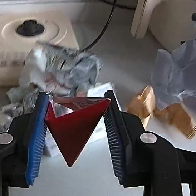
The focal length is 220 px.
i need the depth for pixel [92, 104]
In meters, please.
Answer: 0.109 m
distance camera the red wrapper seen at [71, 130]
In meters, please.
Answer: 0.110 m
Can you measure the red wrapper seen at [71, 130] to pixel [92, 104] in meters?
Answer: 0.017 m
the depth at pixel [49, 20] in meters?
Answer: 0.440 m
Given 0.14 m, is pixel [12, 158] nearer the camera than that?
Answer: yes
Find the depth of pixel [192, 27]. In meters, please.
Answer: 0.368 m
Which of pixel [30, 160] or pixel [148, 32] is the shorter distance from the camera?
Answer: pixel [30, 160]
